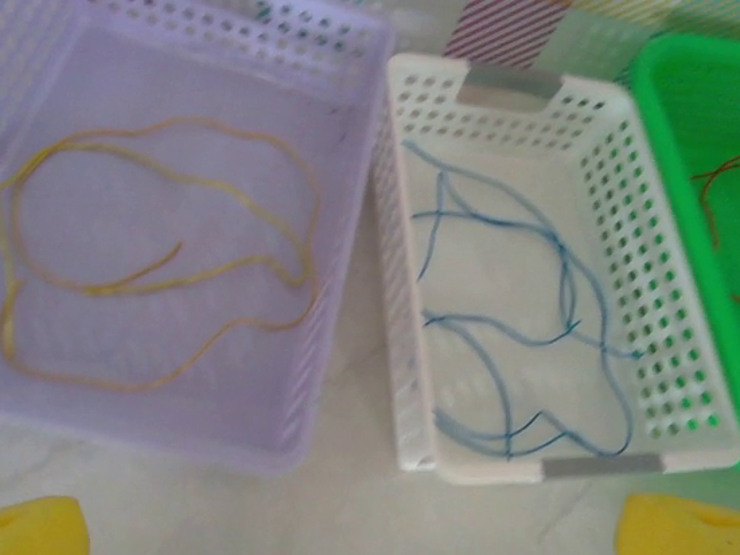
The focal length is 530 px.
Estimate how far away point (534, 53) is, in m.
0.494
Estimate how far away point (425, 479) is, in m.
0.355
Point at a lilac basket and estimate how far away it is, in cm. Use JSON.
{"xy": [32, 73], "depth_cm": 37.5}
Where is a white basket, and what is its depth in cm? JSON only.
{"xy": [561, 137], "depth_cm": 45.6}
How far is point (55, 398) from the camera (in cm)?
32.1
